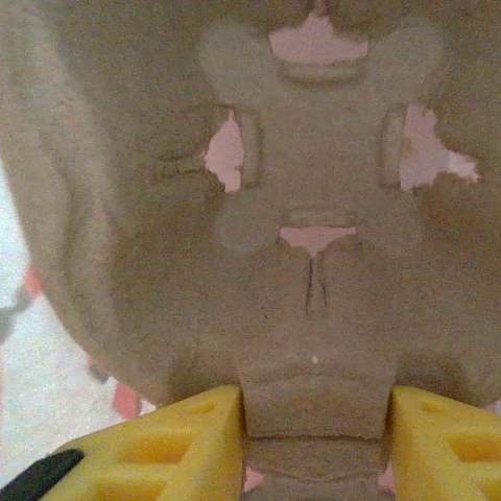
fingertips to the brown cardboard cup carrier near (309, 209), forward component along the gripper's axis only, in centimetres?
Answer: 4.1 centimetres
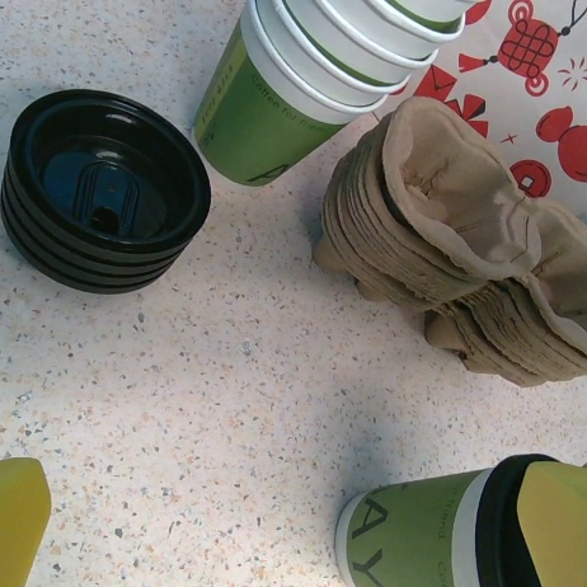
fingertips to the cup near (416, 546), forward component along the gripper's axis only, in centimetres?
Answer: 8.0 centimetres
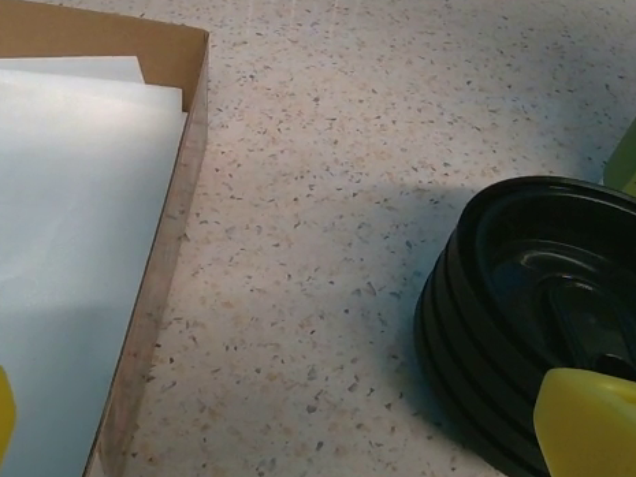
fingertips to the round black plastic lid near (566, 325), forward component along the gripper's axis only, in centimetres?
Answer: 5.1 centimetres
